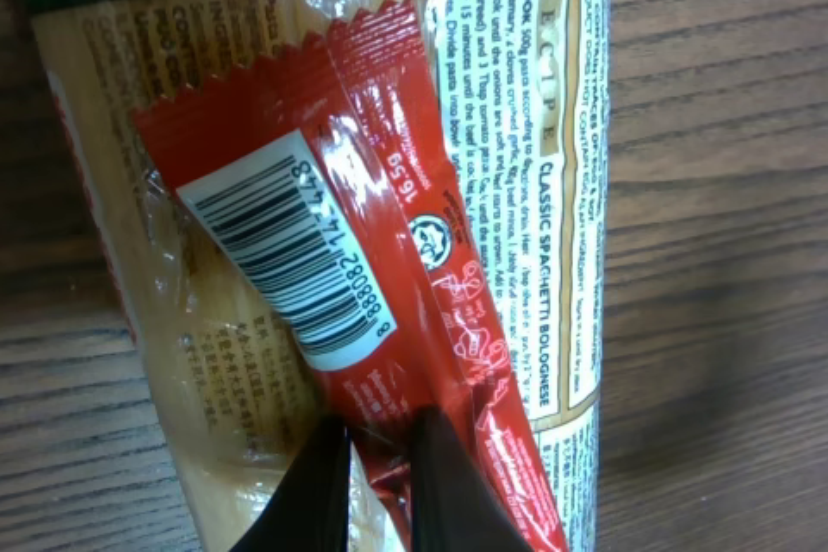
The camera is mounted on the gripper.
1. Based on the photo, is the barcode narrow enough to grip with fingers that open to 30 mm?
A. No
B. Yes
B.
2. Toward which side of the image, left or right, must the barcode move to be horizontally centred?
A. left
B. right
B.
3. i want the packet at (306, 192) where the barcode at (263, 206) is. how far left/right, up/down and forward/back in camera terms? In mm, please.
5 mm to the left; 2 mm down; 0 mm back
